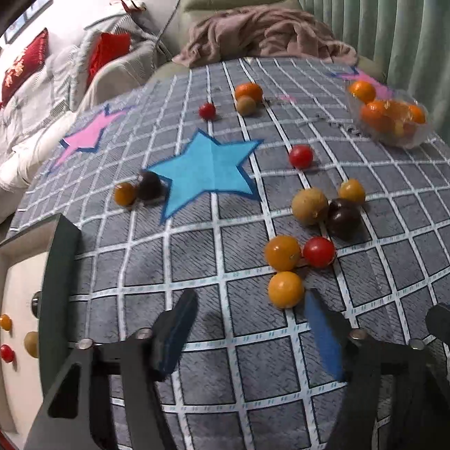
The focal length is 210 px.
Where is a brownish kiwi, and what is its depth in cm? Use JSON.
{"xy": [309, 206], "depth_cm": 14.1}
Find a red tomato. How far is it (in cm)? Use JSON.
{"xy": [207, 111], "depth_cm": 23.5}
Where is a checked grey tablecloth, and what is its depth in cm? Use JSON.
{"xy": [214, 381], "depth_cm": 10.8}
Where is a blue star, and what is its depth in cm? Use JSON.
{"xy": [206, 169], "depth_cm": 19.5}
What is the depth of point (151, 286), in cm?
14.0
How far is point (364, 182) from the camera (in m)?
0.174
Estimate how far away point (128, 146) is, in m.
0.239
